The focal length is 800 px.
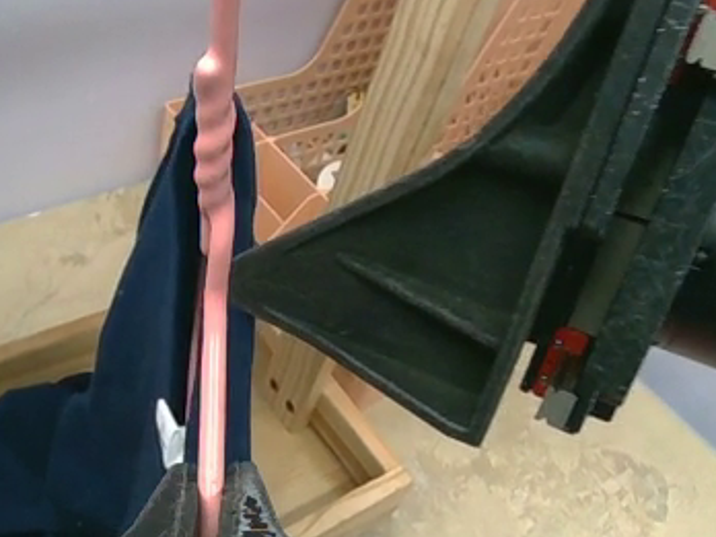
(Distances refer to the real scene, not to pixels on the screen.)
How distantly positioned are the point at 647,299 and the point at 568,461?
1.865 feet

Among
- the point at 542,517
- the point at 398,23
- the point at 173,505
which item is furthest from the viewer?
the point at 542,517

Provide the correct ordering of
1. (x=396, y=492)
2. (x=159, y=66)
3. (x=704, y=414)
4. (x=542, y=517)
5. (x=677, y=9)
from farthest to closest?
(x=704, y=414), (x=159, y=66), (x=542, y=517), (x=396, y=492), (x=677, y=9)

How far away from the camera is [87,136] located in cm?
71.7

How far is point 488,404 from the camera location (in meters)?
0.179

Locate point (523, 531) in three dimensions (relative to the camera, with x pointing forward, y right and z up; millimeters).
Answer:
(634, 130, -209)

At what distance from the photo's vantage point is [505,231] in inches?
7.04

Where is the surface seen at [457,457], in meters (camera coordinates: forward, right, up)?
(0.665, 0.082, -0.157)

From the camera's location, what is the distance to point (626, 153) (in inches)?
6.15

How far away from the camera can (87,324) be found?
1.934 feet

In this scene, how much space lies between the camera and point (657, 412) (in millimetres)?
773

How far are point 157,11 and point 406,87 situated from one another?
34.0 centimetres

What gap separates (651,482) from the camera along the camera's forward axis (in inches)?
27.94

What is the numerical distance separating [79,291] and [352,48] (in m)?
0.391

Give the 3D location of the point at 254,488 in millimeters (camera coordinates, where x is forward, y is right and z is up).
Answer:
(126, -17, -36)

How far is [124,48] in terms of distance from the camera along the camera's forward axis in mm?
687

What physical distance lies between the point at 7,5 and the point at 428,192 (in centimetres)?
52.1

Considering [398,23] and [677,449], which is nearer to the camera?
[398,23]

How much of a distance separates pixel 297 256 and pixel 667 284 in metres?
0.084

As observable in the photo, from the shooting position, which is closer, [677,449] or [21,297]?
[21,297]

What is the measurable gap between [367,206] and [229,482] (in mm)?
83

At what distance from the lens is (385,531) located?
59.7 centimetres
